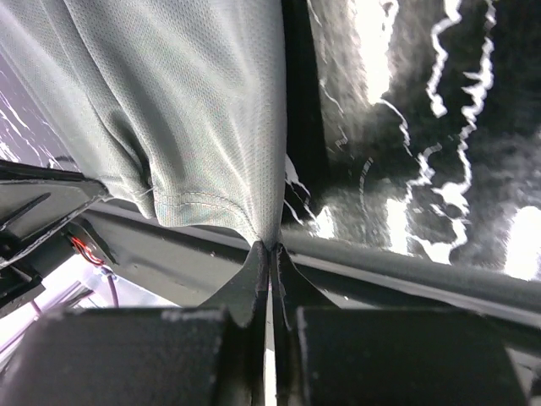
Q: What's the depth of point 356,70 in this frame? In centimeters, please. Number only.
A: 10
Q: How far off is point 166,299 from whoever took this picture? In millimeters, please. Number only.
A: 412
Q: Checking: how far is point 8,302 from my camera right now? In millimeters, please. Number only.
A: 376
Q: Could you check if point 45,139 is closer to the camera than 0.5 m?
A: yes
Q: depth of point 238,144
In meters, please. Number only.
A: 0.14
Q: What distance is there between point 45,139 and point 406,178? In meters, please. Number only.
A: 0.31
